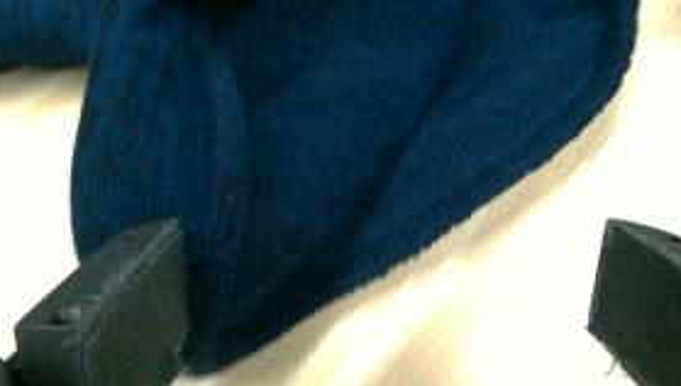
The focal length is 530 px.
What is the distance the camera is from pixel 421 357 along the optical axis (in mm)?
135

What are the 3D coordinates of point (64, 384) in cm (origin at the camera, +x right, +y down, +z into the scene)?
(-3.4, 2.4, 6.4)

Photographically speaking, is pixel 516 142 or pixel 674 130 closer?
pixel 516 142

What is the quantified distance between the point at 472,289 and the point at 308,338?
0.05 metres

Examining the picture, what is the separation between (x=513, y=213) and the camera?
0.511 feet

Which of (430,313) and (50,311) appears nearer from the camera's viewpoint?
(50,311)

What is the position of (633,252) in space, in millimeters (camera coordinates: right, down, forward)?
(47, 10, 85)

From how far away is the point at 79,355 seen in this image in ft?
0.21

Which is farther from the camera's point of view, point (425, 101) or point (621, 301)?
point (425, 101)

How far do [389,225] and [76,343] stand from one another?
0.08 m

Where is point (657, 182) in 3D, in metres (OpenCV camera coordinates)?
(0.098, -0.003, 0.163)

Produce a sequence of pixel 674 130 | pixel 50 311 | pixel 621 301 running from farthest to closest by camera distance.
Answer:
pixel 674 130
pixel 621 301
pixel 50 311

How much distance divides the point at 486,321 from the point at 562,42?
0.300 ft

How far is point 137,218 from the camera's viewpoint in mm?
98

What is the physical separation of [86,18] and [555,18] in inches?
5.58

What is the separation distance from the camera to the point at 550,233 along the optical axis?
153 millimetres

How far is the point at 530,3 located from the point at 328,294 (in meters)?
0.12

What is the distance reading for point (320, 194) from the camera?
0.385ft

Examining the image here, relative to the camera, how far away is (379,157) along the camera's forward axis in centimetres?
13.1

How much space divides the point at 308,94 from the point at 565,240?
8.4cm

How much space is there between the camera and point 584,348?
13.8 centimetres

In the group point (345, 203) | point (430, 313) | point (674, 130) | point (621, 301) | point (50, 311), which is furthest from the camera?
point (674, 130)

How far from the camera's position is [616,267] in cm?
8.9
